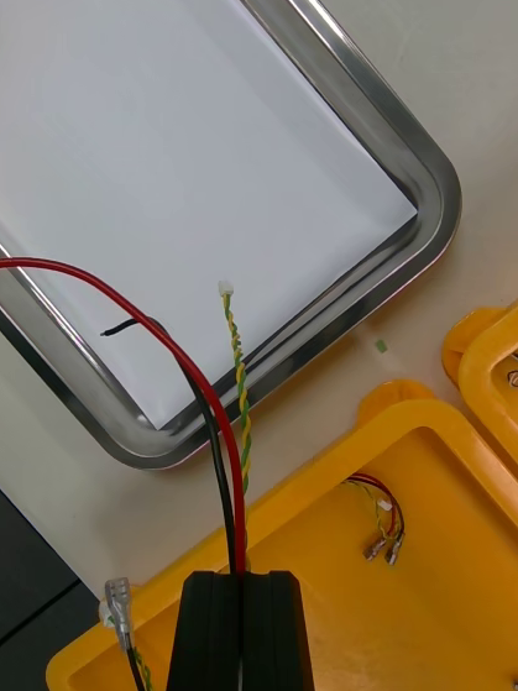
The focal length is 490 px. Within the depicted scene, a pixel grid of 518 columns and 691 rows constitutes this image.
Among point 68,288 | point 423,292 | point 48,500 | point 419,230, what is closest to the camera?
point 419,230

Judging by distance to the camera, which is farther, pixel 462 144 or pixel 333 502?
pixel 333 502

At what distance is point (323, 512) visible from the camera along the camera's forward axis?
32.2cm

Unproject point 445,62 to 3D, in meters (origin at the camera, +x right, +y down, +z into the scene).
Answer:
(0.102, -0.155, 0.268)

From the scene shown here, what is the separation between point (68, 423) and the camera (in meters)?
0.340

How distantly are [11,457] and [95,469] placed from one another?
0.217ft

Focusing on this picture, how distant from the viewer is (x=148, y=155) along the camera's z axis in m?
0.294

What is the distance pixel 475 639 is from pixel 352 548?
103mm

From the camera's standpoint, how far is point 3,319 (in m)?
0.293

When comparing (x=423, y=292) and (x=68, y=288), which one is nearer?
(x=423, y=292)

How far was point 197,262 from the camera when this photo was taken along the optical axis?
302 millimetres

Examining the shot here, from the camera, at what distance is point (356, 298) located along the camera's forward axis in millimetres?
267

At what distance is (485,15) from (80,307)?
0.287 m

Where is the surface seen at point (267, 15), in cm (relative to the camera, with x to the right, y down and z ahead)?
(0.5, -18.2, 26.8)

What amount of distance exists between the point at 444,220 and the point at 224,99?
0.143 m

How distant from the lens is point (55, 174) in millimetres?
303

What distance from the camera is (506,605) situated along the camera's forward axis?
31.8 cm

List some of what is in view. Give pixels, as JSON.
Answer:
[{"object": "twisted yellow-green cable", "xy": [241, 387]}]
